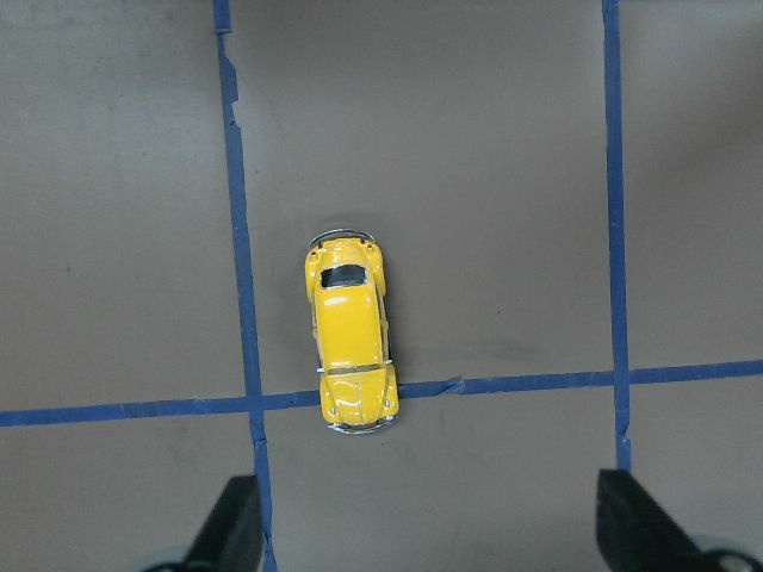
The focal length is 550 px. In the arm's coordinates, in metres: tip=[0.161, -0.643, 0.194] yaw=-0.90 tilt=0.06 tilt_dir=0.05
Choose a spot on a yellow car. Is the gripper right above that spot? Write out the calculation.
Yellow car: pixel (342, 265)
Going straight down, the gripper lands at: (393, 366)
Error right in the picture ≈ -0.029 m
Error up in the picture ≈ 0.064 m
Picture right, in the arm's axes = (cos(yaw), sin(yaw)) = (cos(-0.90), sin(-0.90)) = (0.622, -0.783)
Picture up, in the arm's axes = (-sin(yaw), cos(yaw)) = (0.783, 0.622)
Move = error right × picture right + error up × picture up = -0.029 × (0.622, -0.783) + 0.064 × (0.783, 0.622) = (0.032, 0.063) m
Target = tip + move = (0.161, -0.643) + (0.032, 0.063) = (0.193, -0.580) m
Length of the move = √(0.032² + 0.063²) = 0.071 m
Lined up (within 0.02 m)? 0.071 ≥ 0.02, so no
